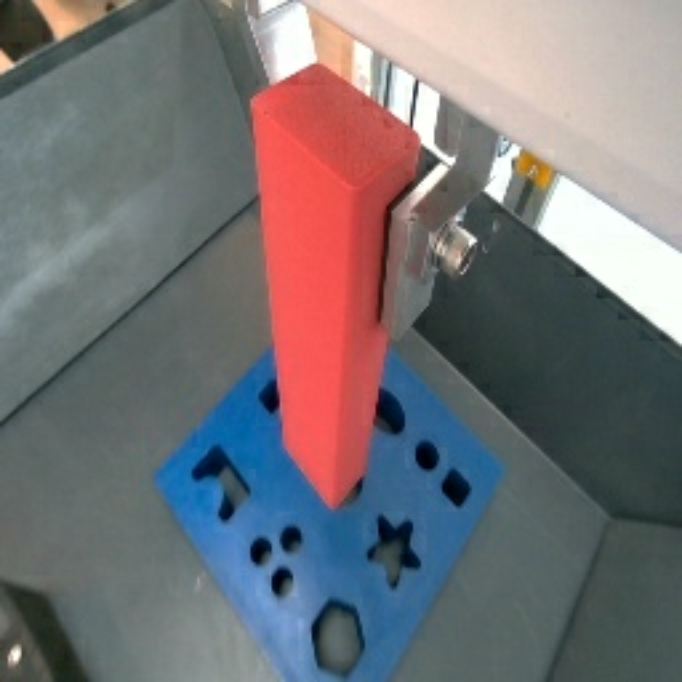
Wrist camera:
Operator: How distant is the spot at (347, 126) from the spot at (179, 153)? (in cm) Leave out the unit.
Robot: 48.2
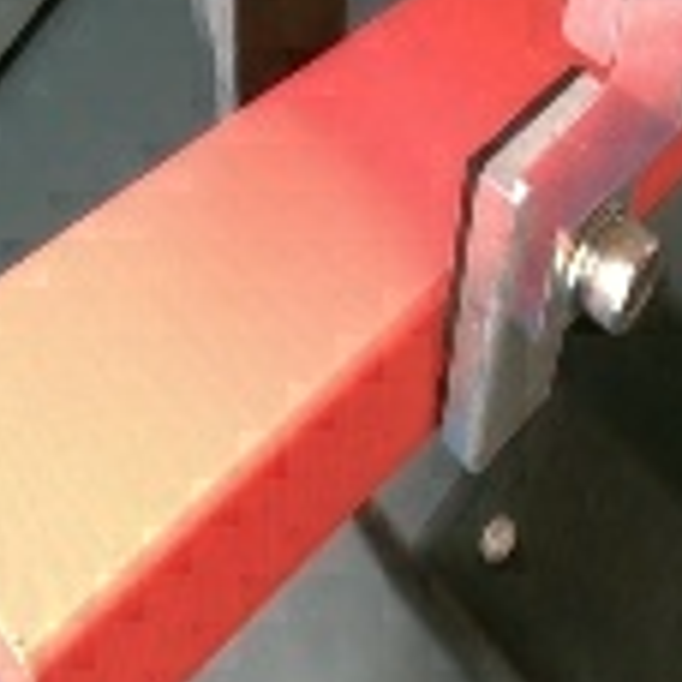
Operator: How distant is the spot at (140, 128) from the spot at (272, 272)? (in cm) Leave out the unit.
Robot: 28.8
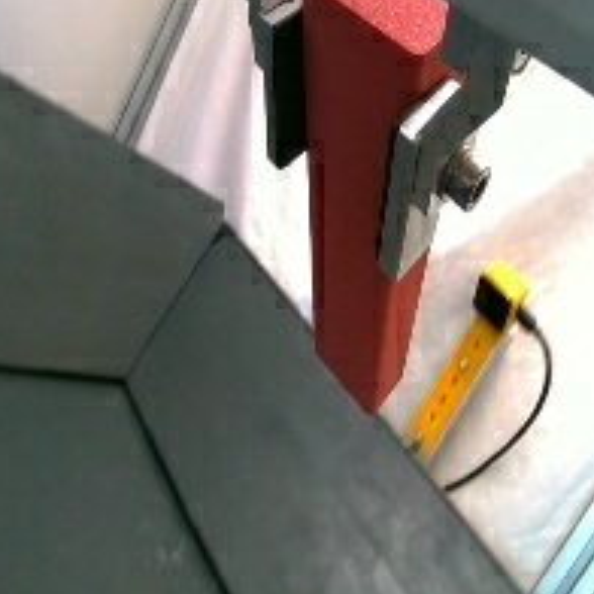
Operator: How distant is the spot at (395, 110) from the spot at (495, 425)? (in cm) Leave out the unit.
Robot: 49.5
